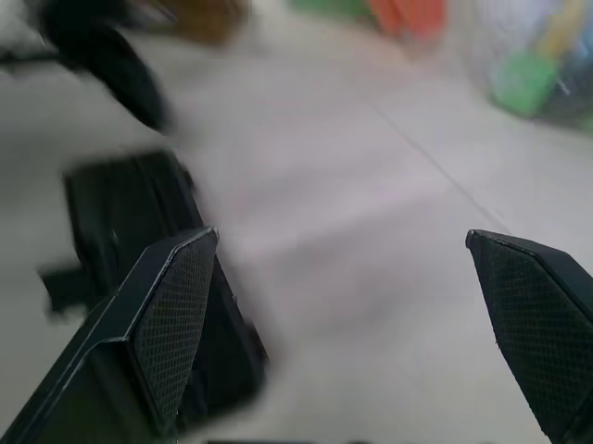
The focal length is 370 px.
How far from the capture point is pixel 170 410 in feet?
0.229

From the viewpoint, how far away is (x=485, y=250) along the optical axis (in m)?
0.093

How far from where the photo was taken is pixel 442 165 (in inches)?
13.63

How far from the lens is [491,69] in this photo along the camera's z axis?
0.386 metres

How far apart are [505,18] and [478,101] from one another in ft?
0.274

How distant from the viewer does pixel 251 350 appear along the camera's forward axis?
21.1 centimetres

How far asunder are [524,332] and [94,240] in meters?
0.248

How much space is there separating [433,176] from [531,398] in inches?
11.20

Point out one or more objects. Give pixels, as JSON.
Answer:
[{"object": "case", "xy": [121, 213]}]

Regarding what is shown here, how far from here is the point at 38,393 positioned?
2.02 inches

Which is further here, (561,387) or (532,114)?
(532,114)

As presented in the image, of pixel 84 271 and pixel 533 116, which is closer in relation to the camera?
pixel 84 271

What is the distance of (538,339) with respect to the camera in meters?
0.071

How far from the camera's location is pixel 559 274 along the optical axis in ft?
0.222

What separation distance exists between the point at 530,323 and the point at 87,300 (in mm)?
232

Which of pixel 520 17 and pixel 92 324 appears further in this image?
pixel 520 17

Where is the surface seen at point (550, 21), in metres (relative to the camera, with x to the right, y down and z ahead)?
(0.254, -0.198, 0.360)

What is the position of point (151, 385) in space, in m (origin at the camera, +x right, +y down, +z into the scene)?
(-0.025, 0.028, 0.062)
